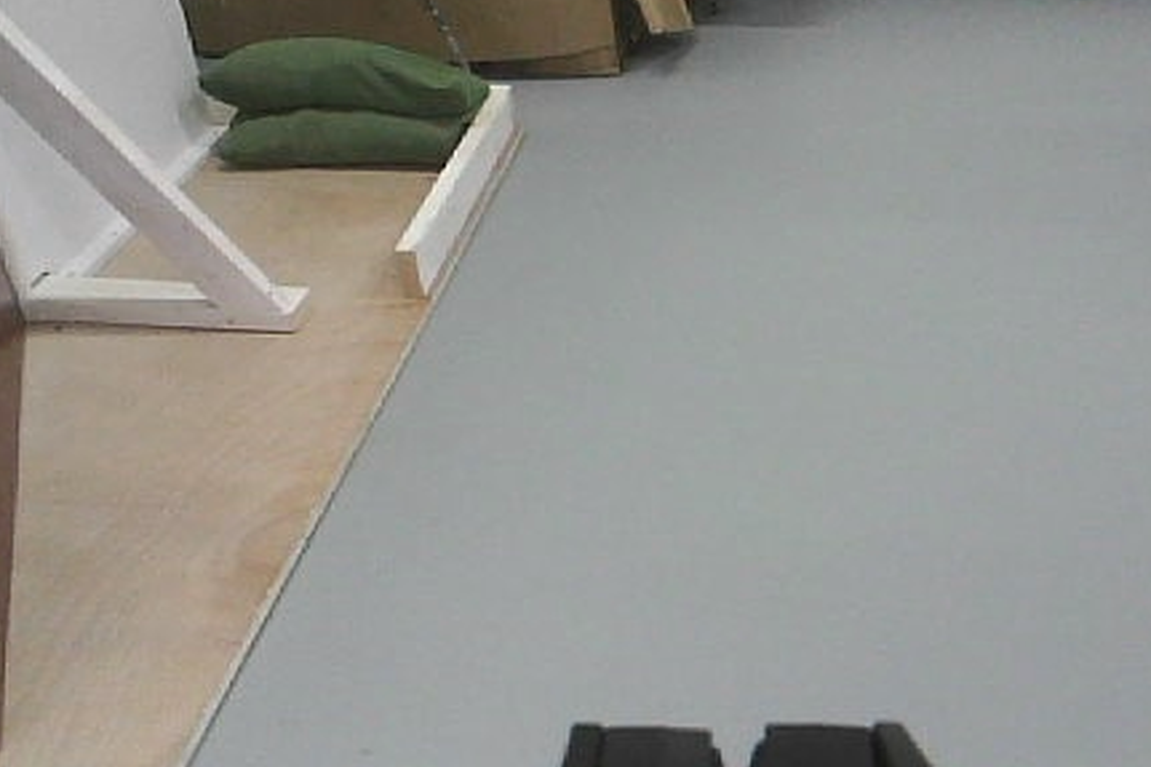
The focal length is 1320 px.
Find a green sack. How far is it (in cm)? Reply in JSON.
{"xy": [289, 73], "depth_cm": 230.8}
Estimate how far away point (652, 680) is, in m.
1.365
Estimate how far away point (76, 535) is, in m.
1.551
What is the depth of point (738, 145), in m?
2.457
